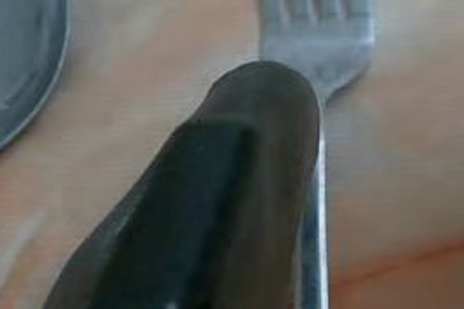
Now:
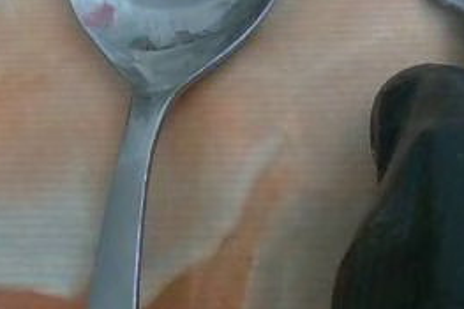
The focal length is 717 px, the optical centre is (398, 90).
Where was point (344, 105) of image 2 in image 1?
[103, 181]
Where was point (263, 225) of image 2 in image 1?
[25, 285]
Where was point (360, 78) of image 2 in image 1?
[119, 158]
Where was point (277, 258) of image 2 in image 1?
out of view
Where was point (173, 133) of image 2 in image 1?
out of view
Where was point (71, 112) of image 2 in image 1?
out of view
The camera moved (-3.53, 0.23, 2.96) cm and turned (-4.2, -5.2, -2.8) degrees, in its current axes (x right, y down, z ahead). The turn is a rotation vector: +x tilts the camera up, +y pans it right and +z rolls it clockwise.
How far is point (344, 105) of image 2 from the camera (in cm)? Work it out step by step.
Match in image 1: (103, 181)
Lens distortion: small
Corrected for the turn = (103, 181) rotated by (4.2, 5.2, 2.8) degrees = (175, 114)
Disparity in x = 175 − 344 = -169 px
Pixels from centre = 175 − 398 = -223 px
Depth = (focal length × move right − pixels from centre × move ahead) / disparity = (717 × (-3.53) − (-223) × 2.96) / (-169) = (-2531.01 − (-660.08)) / (-169) = -1870.93 / (-169) = 11.1 cm
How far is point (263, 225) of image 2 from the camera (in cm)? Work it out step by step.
Match in image 1: (25, 285)
Lens distortion: small
Corrected for the turn = (25, 285) rotated by (4.2, 5.2, 2.8) degrees = (102, 207)
Disparity in x = 102 − 263 = -161 px
Pixels from centre = 102 − 398 = -296 px
Depth = (focal length × move right − pixels from centre × move ahead) / disparity = (717 × (-3.53) − (-296) × 2.96) / (-161) = (-2531.01 − (-876.16)) / (-161) = -1654.85 / (-161) = 10.3 cm
